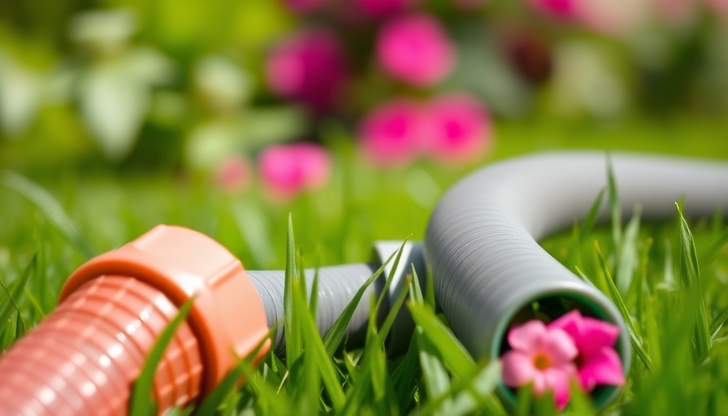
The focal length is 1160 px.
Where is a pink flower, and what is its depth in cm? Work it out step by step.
Position in the image: (540, 360)
Edge pixels: (512, 328), (569, 395)
Span in pixels = √((569 − 512)² + (395 − 328)²) = 88 px
Actual span ≈ 2.1 cm
Depth = focal length × actual span ÷ span in pixels = 1160 × 2.1 ÷ 88 = 27.7 cm
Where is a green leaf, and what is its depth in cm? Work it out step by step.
Position in the image: (288, 301)
Edge pixels: (288, 214), (290, 365)
Span in pixels = √((290 − 288)² + (365 − 214)²) = 151 px
Actual span ≈ 4.1 cm
Depth = focal length × actual span ÷ span in pixels = 1160 × 4.1 ÷ 151 = 31.5 cm
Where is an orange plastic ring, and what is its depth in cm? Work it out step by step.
Position in the image: (199, 280)
Edge pixels: (126, 244), (269, 345)
Span in pixels = √((269 − 126)² + (345 − 244)²) = 175 px
Actual span ≈ 4.4 cm
Depth = focal length × actual span ÷ span in pixels = 1160 × 4.4 ÷ 175 = 29.2 cm
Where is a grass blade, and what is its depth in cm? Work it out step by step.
Position in the image: (693, 283)
Edge pixels: (678, 203), (704, 357)
Span in pixels = √((704 − 678)² + (357 − 203)²) = 156 px
Actual span ≈ 4.5 cm
Depth = focal length × actual span ÷ span in pixels = 1160 × 4.5 ÷ 156 = 33.5 cm
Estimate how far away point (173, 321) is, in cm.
27.6
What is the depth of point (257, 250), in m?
0.447
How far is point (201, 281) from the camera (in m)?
0.290
